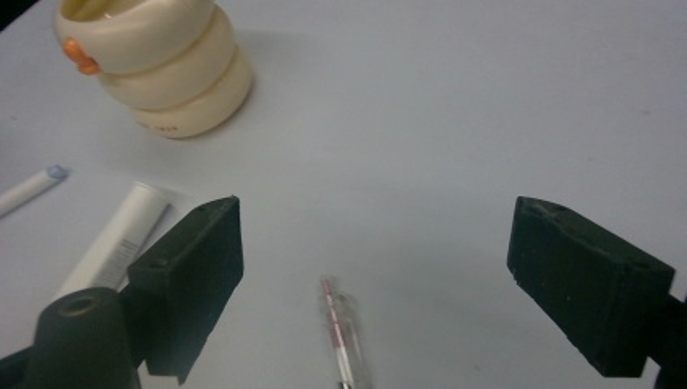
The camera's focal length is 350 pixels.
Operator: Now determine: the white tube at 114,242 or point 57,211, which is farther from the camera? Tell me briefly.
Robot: I think point 57,211.
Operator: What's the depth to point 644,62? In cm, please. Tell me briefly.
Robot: It's 23.9 centimetres away.
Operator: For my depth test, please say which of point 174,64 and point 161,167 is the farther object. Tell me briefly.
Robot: Point 161,167 is the farther one.
